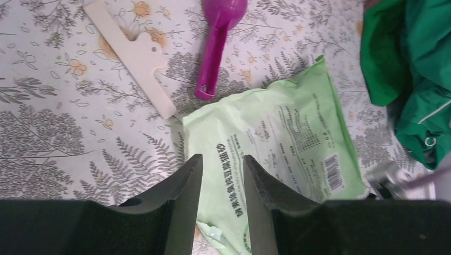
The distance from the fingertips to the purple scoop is 22.9 centimeters.
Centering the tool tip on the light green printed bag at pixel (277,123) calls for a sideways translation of 8.0 centimeters right.
